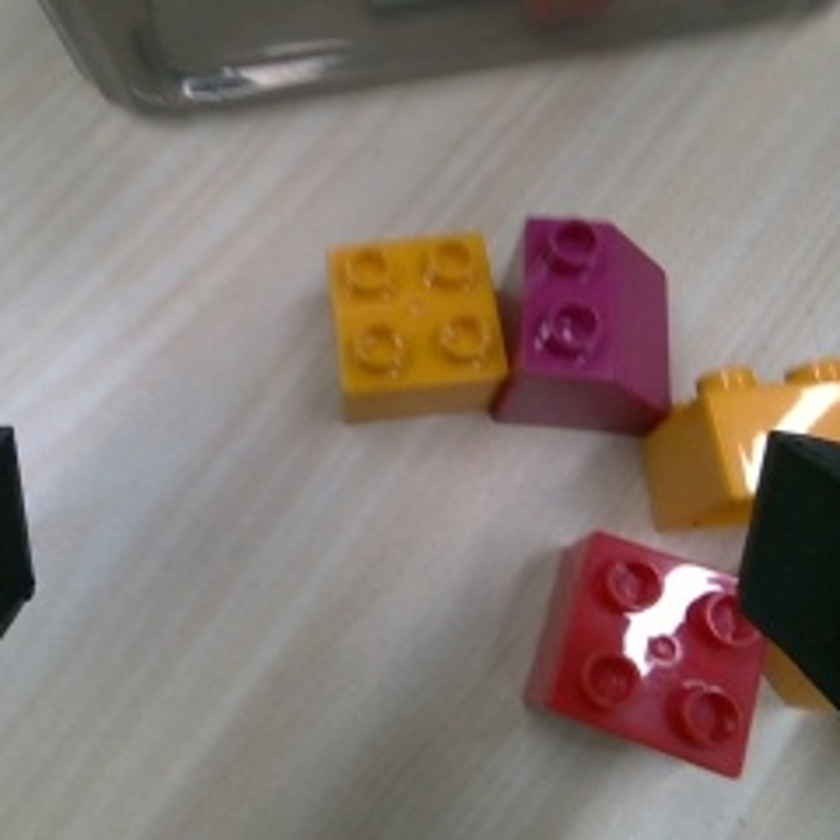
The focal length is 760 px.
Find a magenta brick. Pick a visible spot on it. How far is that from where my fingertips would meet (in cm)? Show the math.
Where the fingertips would meet: at (379, 471), depth ≈ 11.4 cm
Magenta brick: at (586, 285), depth ≈ 13.6 cm
Forward = object depth - fingertip depth = 13.6 - 11.4 = 2.2 cm
Right of the fingertips ≈ 3.9 cm
Down from the fingertips ≈ -3.2 cm
Distance = √(forward² + right² + down²) = √(2.2² + 3.9² + (-3.2)²) = 5.5 cm
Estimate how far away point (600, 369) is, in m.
0.132
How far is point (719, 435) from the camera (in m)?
0.125
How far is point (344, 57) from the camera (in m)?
0.189
